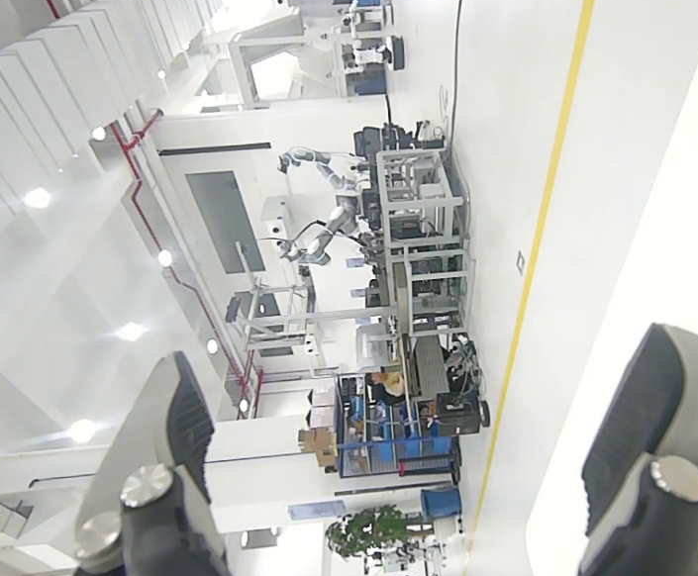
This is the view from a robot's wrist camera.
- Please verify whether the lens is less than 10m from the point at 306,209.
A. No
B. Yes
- B
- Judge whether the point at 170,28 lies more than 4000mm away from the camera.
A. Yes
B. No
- A
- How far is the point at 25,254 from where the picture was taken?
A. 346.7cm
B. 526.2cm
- B
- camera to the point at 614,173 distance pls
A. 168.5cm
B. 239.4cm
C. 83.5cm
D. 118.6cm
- A
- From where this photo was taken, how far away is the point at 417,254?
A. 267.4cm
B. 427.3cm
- B
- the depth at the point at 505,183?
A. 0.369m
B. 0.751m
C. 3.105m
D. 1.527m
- C
